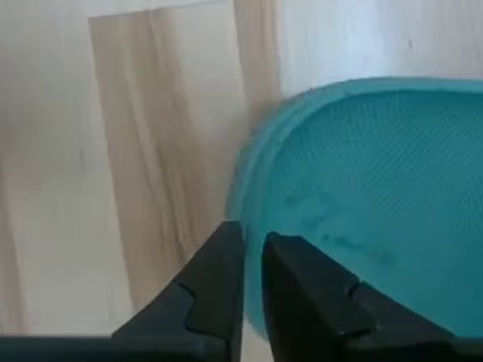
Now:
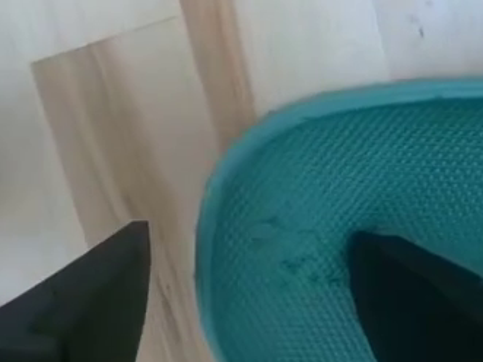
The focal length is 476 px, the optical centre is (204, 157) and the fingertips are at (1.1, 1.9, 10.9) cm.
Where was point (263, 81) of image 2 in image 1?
[289, 63]
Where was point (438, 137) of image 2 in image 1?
[436, 121]
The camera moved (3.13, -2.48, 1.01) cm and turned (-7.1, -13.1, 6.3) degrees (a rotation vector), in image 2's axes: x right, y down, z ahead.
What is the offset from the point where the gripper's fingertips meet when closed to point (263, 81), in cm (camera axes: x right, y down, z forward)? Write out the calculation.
Same point in image 1: (289, 63)
Lens distortion: small
Corrected for the turn = (289, 63) rotated by (7.1, 13.1, -6.3) degrees = (398, -26)
Parallax in x = 398 - 263 = 135 px
Pixels from centre = 398 - 204 = 194 px
Depth = (focal length · move right - pixels from centre · move ahead) / parallax = (476 · 3.13 - 194 · 1.01) / 135 = (1489.88 - 195.94) / 135 = 1293.94 / 135 = 9.6 cm
Right of the camera = (x - centre x) · depth / focal length = (263 - 204) · 9.6 / 476 = 1.2 cm
Down from the camera = (y - centre y) · depth / focal length = (81 - 157) · 9.6 / 476 = -1.5 cm
Offset = (right, down, depth) - fingertips = (1.2, -1.5, 9.6) - (1.1, 1.9, 10.9) = (0.1, -3.4, -1.3) cm
Would the fingertips close on that exact spot? no
